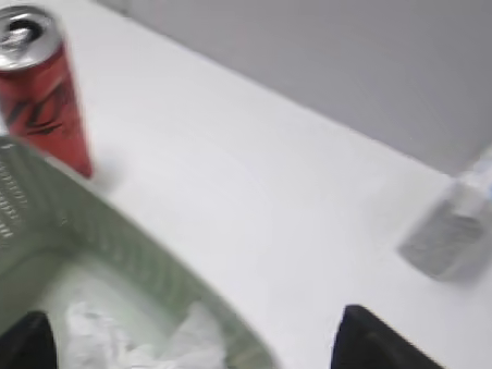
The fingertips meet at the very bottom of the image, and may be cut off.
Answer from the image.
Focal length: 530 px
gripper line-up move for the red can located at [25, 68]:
left by 0.085 m and up by 0.040 m
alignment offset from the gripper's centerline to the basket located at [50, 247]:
left by 0.100 m and down by 0.086 m
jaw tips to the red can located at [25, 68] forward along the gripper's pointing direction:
0.190 m
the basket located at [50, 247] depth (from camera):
0.376 m
